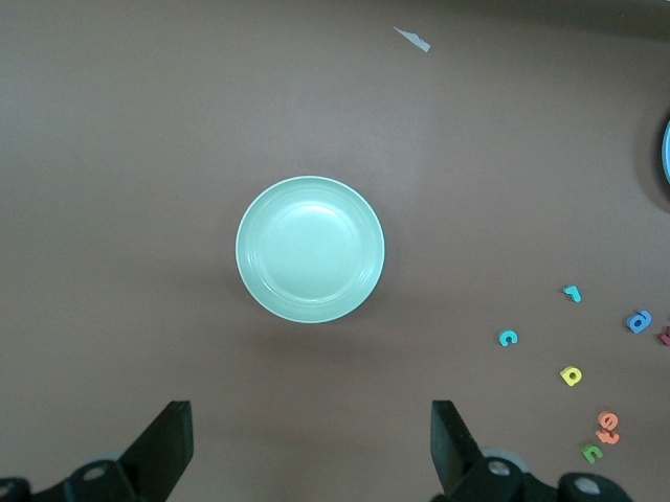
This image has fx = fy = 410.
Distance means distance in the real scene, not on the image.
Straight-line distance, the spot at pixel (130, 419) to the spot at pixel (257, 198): 37.8 centimeters.
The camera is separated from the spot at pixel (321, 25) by 53.2 centimeters.
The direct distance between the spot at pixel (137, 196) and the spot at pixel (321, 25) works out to 33.8 centimeters.
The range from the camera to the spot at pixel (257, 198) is 53.4 centimeters.
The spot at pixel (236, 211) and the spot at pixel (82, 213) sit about 21.2 centimeters from each other.
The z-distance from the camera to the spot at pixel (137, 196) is 55.3 centimeters.
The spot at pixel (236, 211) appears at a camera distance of 55.8 centimeters.
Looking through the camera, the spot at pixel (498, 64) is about 54.3 centimeters away.
